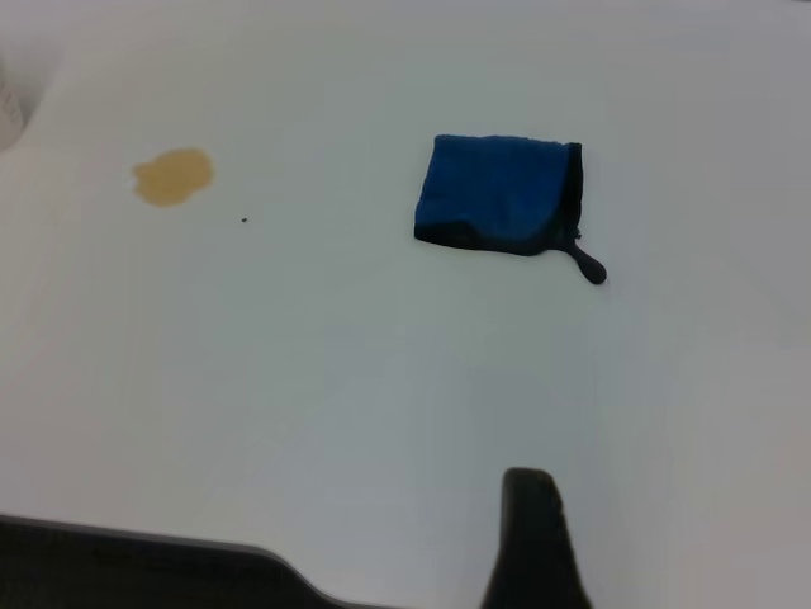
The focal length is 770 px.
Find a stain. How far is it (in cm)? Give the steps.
Location: (175, 176)
Endpoints: (137, 193), (210, 161)
Size in pixels = √((210 − 137)² + (193 − 161)²) = 80 px
Physical size ≈ 6.3 cm
Depth = focal length × physical size ÷ size in pixels = 770 × 6.3 ÷ 80 = 60.6 cm
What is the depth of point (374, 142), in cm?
64.0
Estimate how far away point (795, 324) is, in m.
0.55
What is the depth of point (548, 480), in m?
0.49
